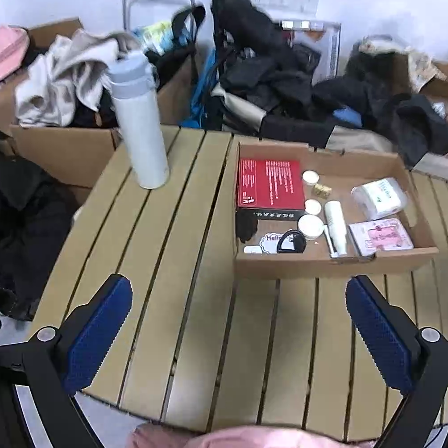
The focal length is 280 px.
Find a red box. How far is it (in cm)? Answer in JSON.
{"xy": [270, 183], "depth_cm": 43.9}
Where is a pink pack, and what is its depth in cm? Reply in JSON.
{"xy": [381, 236], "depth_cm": 40.2}
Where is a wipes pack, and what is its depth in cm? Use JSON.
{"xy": [379, 196], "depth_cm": 42.4}
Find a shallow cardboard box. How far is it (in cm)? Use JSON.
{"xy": [333, 262], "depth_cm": 34.1}
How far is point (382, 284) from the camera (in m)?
0.376
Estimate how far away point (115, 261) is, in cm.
38.3
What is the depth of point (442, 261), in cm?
40.0
